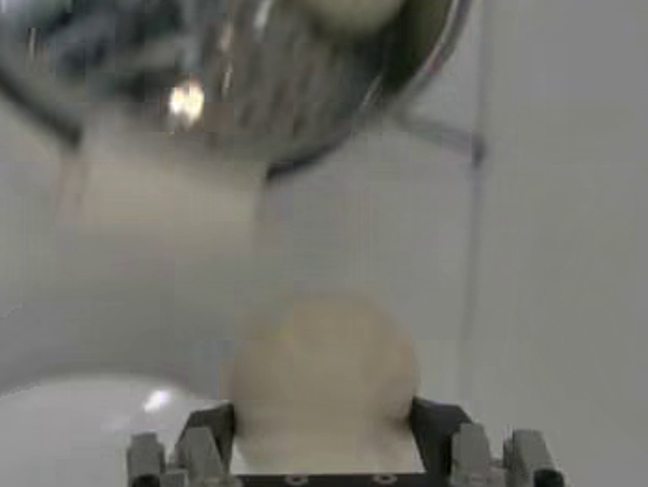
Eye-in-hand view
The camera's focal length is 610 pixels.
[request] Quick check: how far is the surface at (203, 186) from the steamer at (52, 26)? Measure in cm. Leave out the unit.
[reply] 12.1
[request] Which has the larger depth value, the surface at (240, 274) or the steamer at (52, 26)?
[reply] surface at (240, 274)
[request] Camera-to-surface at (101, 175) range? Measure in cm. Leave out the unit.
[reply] 26.5
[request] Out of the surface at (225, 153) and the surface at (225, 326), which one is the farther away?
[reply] surface at (225, 326)
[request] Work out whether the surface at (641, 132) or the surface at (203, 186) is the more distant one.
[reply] surface at (641, 132)
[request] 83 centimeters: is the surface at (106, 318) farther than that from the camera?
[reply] no
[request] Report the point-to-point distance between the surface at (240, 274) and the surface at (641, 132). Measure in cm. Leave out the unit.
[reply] 52.2
